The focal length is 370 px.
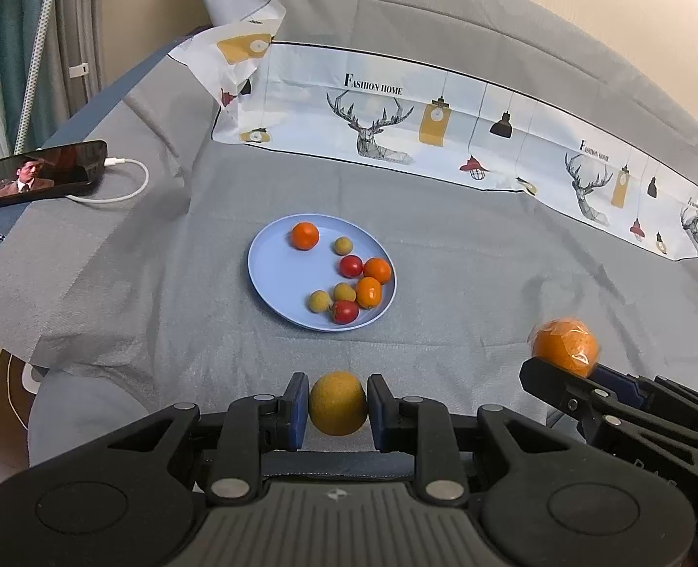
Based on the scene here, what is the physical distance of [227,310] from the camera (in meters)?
0.413

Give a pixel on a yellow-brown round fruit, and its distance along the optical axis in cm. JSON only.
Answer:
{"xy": [338, 408], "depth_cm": 12.4}

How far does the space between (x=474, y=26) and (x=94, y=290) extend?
2.647 ft

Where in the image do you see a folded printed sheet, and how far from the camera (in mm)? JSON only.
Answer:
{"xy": [449, 133], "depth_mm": 764}

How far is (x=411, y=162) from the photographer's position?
2.369ft

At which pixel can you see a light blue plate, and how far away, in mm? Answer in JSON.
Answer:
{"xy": [272, 280], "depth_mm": 450}

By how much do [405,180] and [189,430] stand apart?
2.151 ft

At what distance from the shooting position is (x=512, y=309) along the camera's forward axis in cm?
52.3

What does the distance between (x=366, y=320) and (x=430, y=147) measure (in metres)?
0.501

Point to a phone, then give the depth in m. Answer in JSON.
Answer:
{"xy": [41, 175], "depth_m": 0.254}

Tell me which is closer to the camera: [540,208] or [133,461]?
[133,461]

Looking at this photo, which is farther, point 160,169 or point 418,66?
point 418,66

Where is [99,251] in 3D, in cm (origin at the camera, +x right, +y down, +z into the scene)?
(-22.3, -3.0, 27.1)

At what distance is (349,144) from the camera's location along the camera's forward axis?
708mm

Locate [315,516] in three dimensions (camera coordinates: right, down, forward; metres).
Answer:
(-0.005, 0.039, 0.052)

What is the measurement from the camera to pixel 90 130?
31.7 cm

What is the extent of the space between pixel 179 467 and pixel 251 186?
0.550 meters

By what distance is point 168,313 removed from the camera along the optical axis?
0.389 m

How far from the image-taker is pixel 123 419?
0.258 metres

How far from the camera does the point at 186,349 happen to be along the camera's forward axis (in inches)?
14.53

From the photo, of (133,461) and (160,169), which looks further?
(160,169)
